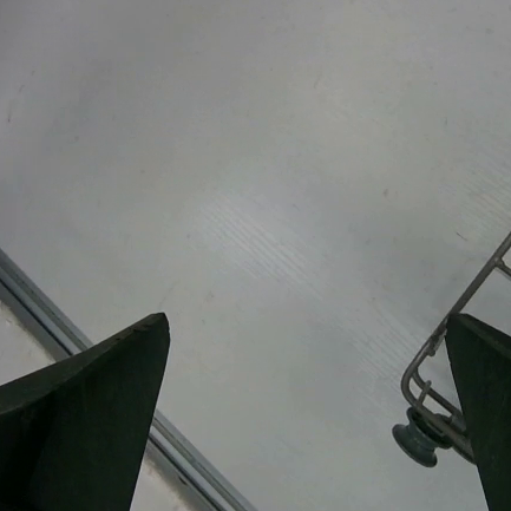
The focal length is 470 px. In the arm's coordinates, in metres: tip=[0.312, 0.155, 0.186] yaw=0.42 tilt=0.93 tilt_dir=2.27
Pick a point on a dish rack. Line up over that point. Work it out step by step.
Dish rack: pixel (415, 443)
Spot straight below the gripper: (402, 295)
Gap right in the picture ≈ 0.020 m
Gap up in the picture ≈ -0.073 m
Picture right, in the arm's axes = (cos(yaw), sin(yaw)) = (cos(0.42), sin(0.42)) = (0.913, 0.408)
Picture up, in the arm's axes = (-sin(yaw), cos(yaw)) = (-0.408, 0.913)
Move = gap right * picture right + gap up * picture up = 0.020 * (0.913, 0.408) + (-0.073) * (-0.408, 0.913) = (0.048, -0.058) m
New position = tip + move = (0.312, 0.155) + (0.048, -0.058) = (0.360, 0.097) m
Length of the move = sqrt(0.048^2 + (-0.058)^2) = 0.075 m
Lined up before moving (within 0.02 m)? 0.075 >= 0.02, so no
